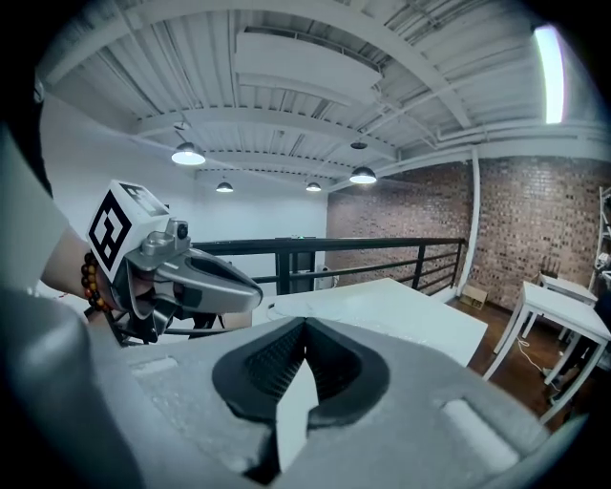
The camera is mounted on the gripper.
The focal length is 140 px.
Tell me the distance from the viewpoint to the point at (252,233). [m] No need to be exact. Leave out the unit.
5.05
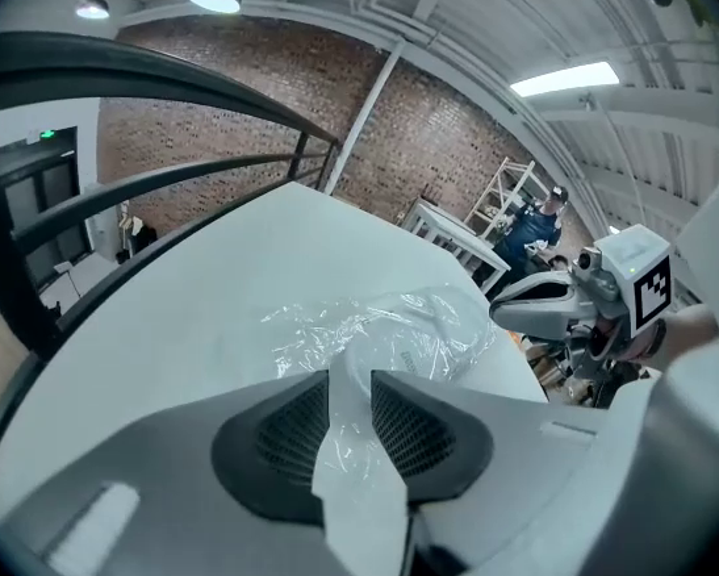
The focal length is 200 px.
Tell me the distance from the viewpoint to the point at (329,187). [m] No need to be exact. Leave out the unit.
2.46
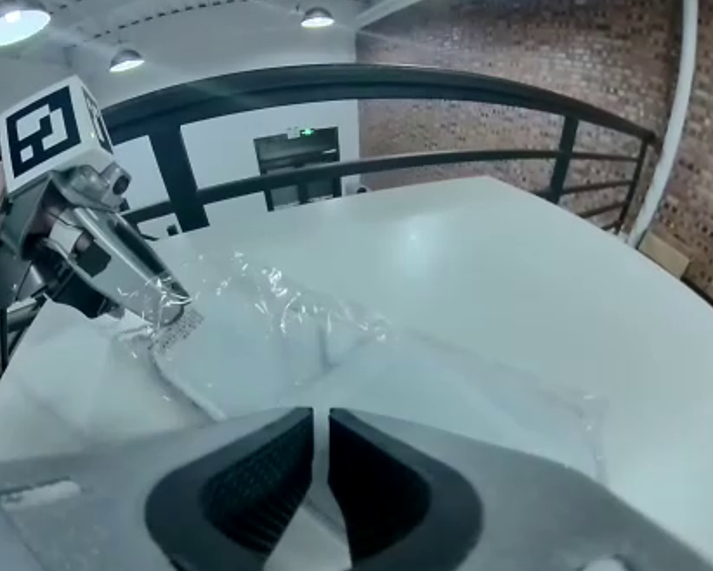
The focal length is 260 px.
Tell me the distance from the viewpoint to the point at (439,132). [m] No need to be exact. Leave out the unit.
3.39
